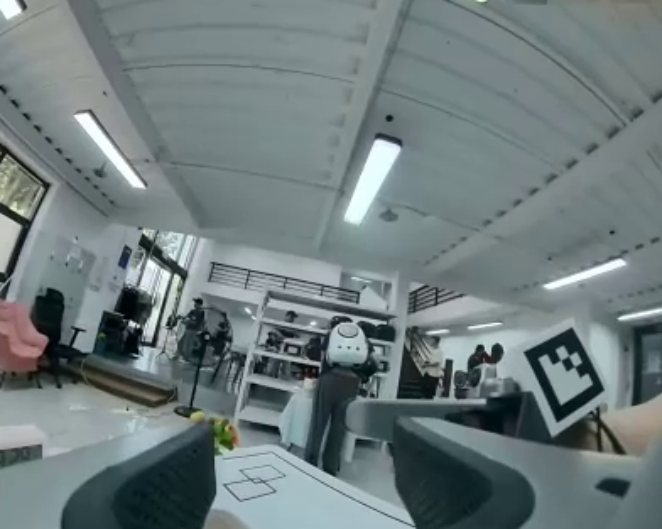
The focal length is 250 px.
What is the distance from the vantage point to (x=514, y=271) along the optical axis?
3.771m

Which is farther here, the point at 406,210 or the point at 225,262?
the point at 225,262

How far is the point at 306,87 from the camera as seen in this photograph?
174.1 cm

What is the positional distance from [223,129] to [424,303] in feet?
17.731

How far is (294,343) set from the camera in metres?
3.235

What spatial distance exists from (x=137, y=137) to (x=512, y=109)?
322.2cm

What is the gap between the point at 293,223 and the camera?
3.719 meters

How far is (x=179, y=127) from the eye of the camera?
2161 mm

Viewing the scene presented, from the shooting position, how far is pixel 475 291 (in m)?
4.417

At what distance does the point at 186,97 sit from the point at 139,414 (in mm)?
3148

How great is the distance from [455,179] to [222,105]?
2.219 meters

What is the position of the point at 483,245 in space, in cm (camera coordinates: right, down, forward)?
(193.5, -27.8, 303.8)

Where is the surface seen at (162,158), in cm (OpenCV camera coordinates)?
(-184.6, -126.2, 247.9)

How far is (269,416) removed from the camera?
8.611ft

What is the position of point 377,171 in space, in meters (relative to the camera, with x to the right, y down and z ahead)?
(0.372, -0.745, 2.015)

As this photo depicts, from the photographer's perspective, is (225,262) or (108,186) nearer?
(108,186)

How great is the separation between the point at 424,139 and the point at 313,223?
1.953m

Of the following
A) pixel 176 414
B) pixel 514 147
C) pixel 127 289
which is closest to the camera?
pixel 514 147

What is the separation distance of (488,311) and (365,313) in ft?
11.206

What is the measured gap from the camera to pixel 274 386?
8.804ft

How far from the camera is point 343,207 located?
316.7 centimetres

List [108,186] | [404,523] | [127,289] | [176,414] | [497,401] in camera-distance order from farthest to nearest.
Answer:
[127,289], [108,186], [176,414], [404,523], [497,401]

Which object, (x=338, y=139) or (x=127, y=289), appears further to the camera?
(x=127, y=289)
